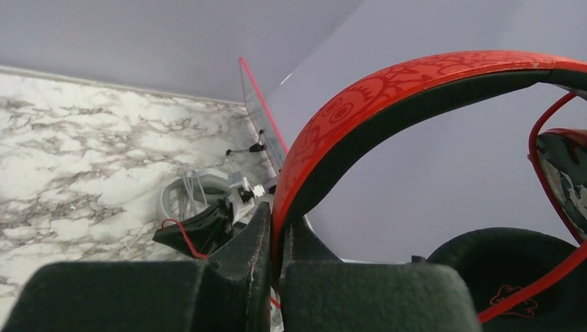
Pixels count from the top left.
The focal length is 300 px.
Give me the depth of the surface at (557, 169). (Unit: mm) 136 millimeters
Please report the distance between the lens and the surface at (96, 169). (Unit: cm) 62.3 centimeters
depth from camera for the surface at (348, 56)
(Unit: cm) 93.4 centimeters
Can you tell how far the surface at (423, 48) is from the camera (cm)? 79.5 centimeters
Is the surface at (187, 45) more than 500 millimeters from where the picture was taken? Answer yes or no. Yes
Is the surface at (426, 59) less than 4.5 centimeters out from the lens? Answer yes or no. No
